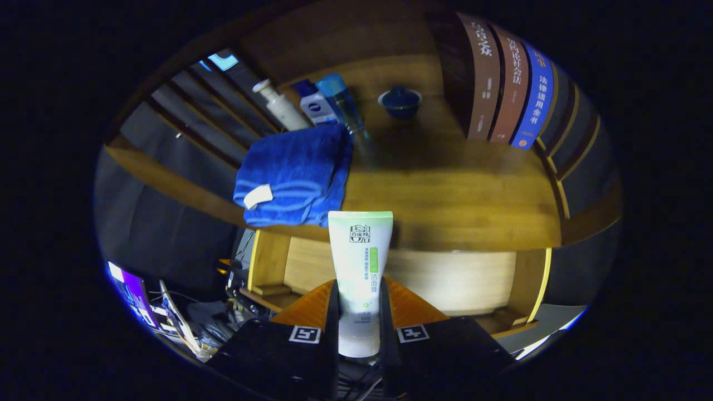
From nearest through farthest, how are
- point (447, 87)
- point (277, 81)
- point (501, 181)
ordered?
point (501, 181)
point (447, 87)
point (277, 81)

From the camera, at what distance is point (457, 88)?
196 millimetres

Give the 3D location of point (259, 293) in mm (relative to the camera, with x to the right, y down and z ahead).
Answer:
(-192, 187, 270)

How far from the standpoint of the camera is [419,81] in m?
0.26

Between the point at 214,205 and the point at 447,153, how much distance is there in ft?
1.26

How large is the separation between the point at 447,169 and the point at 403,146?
0.269ft

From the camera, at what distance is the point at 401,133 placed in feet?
0.91

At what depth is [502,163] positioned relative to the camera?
0.20 metres

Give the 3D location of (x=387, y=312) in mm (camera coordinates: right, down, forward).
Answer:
(15, 67, 86)

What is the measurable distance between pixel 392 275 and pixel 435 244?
0.14m

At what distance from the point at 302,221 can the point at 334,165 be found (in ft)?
0.32

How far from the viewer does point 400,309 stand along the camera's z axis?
0.09 metres

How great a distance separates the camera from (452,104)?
25.9cm

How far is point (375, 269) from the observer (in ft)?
0.40

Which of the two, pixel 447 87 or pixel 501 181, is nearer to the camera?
pixel 501 181

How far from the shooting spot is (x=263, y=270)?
1.035 feet

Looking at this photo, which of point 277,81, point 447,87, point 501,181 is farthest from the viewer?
point 277,81

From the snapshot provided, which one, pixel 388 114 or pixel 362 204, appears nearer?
pixel 362 204

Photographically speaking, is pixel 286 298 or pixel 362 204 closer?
pixel 362 204

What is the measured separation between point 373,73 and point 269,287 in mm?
543

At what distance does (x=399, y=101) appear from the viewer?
9.49 inches

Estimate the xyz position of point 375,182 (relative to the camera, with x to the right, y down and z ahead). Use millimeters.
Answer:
(21, -42, 260)

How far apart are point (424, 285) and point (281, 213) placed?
10.77 inches
